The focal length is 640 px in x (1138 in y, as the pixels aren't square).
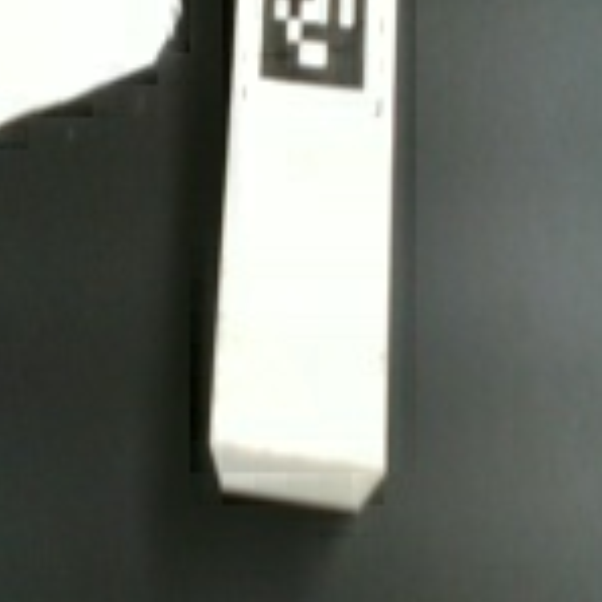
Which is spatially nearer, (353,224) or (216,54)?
(353,224)

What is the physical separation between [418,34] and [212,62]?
0.164ft

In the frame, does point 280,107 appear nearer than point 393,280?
Yes

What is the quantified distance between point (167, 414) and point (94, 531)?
2.1 cm

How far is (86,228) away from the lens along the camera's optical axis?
145 millimetres

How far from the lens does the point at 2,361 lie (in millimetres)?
139

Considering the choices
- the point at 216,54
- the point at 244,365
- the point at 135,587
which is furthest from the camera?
the point at 216,54

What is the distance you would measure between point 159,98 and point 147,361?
3.6 centimetres

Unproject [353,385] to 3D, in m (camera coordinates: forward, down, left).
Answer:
(0.112, 0.008, -0.009)

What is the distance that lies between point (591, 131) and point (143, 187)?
4.15 inches

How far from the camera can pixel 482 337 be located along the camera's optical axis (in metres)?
0.146

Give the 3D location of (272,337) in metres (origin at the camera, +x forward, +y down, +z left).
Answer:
(0.113, 0.004, 0.005)

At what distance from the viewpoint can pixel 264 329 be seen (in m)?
0.113

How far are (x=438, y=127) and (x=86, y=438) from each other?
0.090 metres

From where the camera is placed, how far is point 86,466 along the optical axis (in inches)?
5.35

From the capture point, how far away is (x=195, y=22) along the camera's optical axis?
15.5cm

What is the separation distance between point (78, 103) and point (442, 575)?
102 mm

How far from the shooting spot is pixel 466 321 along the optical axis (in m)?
0.146

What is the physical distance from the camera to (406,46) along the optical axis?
0.514ft

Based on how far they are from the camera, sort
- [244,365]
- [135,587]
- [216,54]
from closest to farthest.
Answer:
1. [244,365]
2. [135,587]
3. [216,54]

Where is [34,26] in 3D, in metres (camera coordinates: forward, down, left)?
(0.152, -0.037, 0.064)

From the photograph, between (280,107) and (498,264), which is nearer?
(280,107)

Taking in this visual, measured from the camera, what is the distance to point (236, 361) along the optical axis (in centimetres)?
11.2
